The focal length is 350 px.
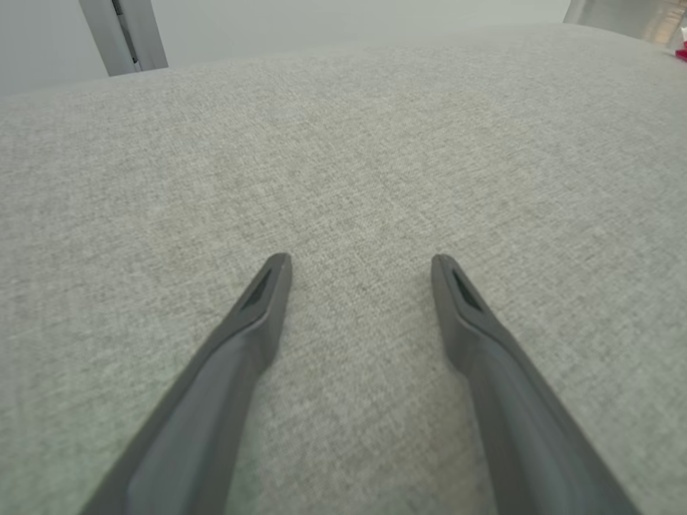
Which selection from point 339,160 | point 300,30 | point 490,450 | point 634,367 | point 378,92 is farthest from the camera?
point 300,30

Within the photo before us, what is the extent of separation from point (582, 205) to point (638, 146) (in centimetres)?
7.7

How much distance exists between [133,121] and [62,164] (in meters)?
0.039

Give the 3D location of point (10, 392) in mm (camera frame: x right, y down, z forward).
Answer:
(-74, 30, 76)

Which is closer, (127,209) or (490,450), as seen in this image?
(490,450)

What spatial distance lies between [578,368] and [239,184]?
4.70 inches

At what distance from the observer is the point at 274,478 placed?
0.227ft

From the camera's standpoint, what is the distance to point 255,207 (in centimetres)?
11.9

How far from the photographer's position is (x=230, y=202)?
120 mm

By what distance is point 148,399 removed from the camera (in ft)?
0.252

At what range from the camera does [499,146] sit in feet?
0.508

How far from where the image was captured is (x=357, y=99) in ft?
0.596

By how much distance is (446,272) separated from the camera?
3.68 inches

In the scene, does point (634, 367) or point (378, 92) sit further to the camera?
point (378, 92)

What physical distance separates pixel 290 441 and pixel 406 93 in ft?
0.592

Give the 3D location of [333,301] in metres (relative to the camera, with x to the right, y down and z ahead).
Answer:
(-0.003, 0.012, 0.096)

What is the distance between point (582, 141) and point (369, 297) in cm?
14.7

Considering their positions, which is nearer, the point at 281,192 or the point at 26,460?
the point at 26,460

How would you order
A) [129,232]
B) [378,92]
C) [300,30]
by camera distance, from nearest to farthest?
1. [129,232]
2. [378,92]
3. [300,30]

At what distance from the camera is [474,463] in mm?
73

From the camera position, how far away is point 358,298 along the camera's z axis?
9.7 cm

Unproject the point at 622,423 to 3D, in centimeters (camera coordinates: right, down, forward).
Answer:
(6.6, 3.9, 8.0)

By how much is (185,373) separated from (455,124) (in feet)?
0.516
